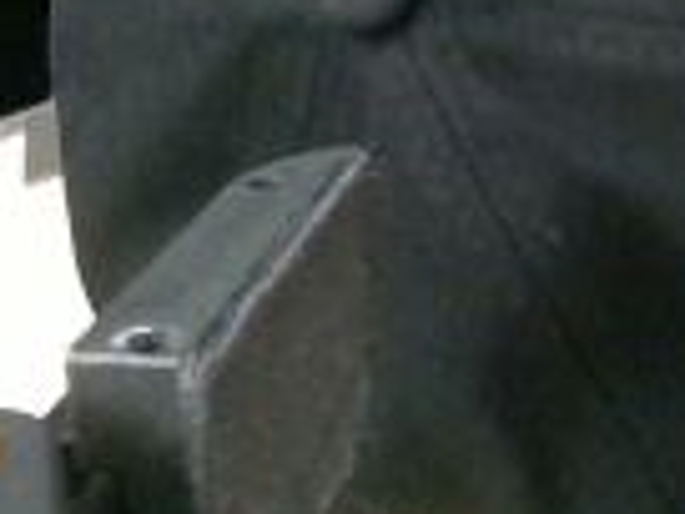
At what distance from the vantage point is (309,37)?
0.164 m

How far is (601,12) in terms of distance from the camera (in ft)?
0.497

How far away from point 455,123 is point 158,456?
3.65 inches

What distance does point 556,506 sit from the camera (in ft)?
0.583

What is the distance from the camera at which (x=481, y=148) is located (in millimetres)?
156

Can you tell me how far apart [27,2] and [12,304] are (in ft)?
2.573

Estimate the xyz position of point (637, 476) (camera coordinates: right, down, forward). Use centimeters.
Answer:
(4.6, 3.5, 17.2)

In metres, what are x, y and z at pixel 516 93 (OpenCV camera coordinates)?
(0.025, -0.023, 0.154)

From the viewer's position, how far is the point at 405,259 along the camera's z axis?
0.540 ft

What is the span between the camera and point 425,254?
163 mm

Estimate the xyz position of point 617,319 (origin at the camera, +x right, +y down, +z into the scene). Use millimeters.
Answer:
(41, 10, 161)

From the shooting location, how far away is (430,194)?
0.160m

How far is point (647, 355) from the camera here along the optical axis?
6.42 inches

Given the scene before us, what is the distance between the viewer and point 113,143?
192 mm
